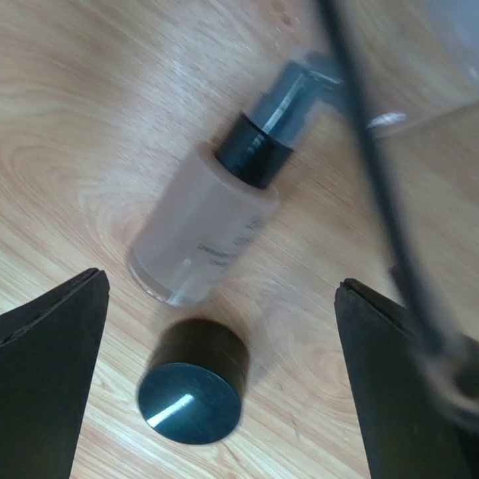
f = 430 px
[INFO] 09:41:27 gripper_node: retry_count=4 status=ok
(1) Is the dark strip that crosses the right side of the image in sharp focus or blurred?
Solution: It is blurred.
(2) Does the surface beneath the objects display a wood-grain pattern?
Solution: Yes, it does.
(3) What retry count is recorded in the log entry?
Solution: 4
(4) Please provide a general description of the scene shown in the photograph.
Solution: A bottle of beige-brown liquid with a dark pump top and a black cylindrical object with a glossy end rest on a light wood-grain surface. Two dark gripper fingers extend into view from the lower left and lower right edges. A blurred dark cable-like strip crosses the right side, and part of a translucent object is visible in the upper right corner.
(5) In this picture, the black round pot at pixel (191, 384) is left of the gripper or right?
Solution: For the black round pot at pixel (191, 384), it's left.
